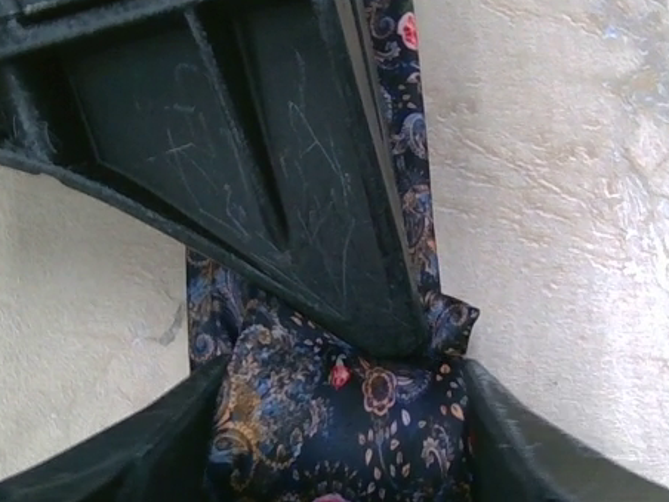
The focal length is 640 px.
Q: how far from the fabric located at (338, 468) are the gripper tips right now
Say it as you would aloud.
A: thirty-two millimetres
